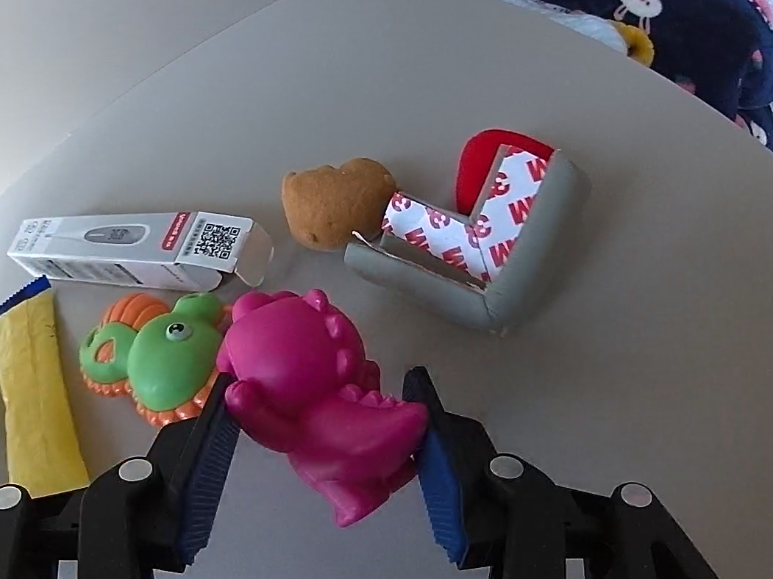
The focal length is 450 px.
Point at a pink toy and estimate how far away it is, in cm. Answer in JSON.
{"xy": [304, 394], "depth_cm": 10.4}
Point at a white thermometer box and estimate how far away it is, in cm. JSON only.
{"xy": [181, 249], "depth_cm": 17.3}
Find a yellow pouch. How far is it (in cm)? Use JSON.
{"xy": [46, 464], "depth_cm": 14.7}
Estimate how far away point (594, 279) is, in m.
0.143
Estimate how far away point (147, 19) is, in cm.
30.7
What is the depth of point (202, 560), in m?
0.130
